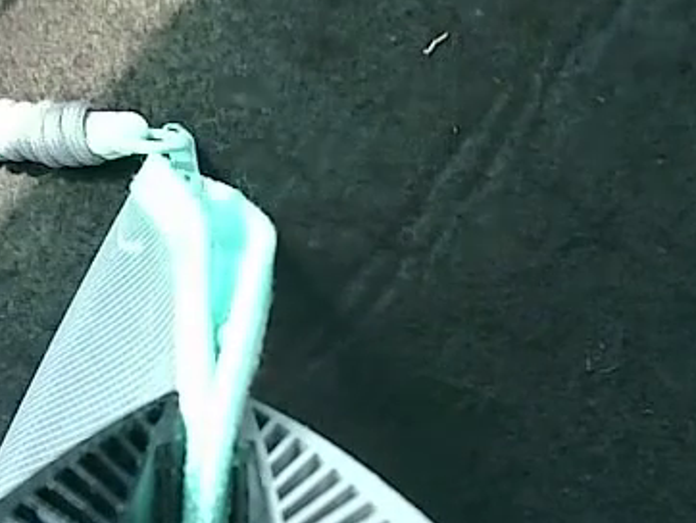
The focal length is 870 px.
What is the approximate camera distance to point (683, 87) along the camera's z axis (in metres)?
0.220

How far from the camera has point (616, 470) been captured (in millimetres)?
213

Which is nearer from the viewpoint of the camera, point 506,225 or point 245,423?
point 245,423

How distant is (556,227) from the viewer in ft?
0.734

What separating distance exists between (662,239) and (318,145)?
88 mm

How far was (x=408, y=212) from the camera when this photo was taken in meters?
0.229

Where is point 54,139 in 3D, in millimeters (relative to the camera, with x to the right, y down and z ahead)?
(-75, -31, 219)

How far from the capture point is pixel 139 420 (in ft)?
0.416

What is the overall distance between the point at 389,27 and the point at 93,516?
0.162 m

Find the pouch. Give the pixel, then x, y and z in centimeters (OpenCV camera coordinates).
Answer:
[189,312], at (-2.6, 0.8, 14.2)

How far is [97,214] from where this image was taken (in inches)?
8.87

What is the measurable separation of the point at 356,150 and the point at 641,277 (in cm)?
7.7

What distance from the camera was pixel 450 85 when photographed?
0.229 metres

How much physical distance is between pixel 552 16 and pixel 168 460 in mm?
159

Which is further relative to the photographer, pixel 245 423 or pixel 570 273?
pixel 570 273

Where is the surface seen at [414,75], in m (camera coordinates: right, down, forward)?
(0.017, -0.048, 0.230)

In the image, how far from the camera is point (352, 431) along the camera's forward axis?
8.75 inches
